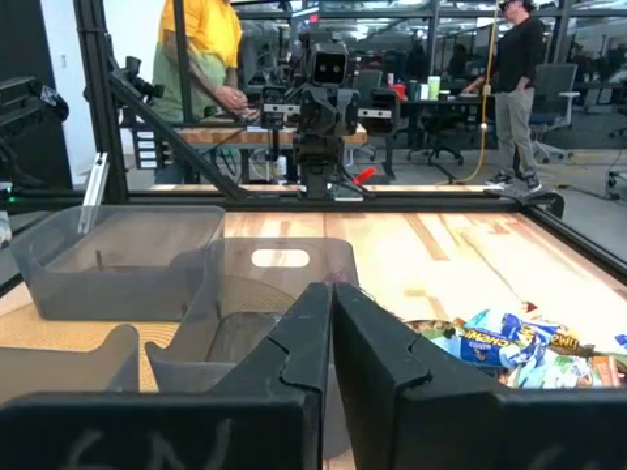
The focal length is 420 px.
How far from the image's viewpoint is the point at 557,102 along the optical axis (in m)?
4.722

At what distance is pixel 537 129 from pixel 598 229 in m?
2.126

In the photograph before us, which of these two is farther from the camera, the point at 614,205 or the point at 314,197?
the point at 614,205

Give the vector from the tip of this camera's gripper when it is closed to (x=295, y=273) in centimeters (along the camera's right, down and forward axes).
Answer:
(-2.4, 2.0, 31.6)

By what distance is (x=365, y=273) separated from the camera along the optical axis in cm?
53.7

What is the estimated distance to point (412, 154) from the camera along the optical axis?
5126 mm

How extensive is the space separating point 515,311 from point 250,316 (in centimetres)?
27.4

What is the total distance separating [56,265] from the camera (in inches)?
18.81

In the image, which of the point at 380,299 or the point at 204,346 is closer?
the point at 204,346

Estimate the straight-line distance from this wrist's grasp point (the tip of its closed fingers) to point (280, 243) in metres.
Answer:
0.313

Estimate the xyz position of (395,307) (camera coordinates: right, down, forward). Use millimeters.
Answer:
(87, 78, 463)

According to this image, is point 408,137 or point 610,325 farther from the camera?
point 408,137

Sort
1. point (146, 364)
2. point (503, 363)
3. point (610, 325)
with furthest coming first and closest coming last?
point (610, 325) → point (146, 364) → point (503, 363)

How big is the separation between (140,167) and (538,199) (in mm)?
1619

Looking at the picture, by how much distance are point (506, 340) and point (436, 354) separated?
12.18 inches

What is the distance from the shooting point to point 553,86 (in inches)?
183.98

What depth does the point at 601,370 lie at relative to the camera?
0.336 m

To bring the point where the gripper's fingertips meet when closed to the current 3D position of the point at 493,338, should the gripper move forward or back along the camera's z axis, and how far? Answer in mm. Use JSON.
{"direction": "forward", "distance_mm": 233}

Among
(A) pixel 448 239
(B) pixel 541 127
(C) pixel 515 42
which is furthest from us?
(B) pixel 541 127

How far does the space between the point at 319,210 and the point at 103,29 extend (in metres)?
0.458

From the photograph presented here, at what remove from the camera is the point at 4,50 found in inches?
108.04

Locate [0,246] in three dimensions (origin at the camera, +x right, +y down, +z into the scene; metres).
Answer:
(-2.109, 0.075, 2.759)

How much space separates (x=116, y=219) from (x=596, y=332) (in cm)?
54.1

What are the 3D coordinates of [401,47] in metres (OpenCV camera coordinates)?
(0.900, -1.926, 4.385)

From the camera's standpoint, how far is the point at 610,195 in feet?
12.617

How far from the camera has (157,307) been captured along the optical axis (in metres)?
0.417

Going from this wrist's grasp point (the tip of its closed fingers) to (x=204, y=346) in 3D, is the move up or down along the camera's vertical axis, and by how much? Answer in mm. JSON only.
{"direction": "down", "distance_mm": 82}
